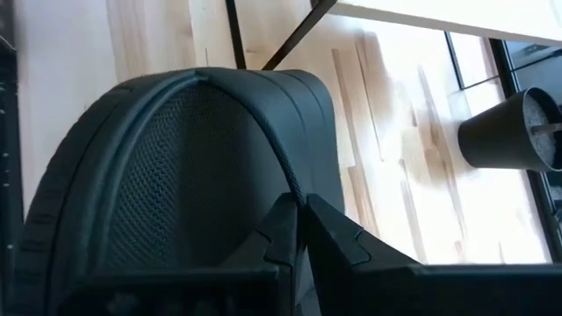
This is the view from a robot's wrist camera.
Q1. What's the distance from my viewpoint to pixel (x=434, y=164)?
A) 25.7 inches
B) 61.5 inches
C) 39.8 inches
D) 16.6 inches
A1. D

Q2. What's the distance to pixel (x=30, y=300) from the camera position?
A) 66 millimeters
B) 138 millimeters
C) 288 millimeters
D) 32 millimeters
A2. A

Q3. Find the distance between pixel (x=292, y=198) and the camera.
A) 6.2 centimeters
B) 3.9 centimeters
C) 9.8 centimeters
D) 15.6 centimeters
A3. C

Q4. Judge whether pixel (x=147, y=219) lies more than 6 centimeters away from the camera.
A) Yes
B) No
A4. A

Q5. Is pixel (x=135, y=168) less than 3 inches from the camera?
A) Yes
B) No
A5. B

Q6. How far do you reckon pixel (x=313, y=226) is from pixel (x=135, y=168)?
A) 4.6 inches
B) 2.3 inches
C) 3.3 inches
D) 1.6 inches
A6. B

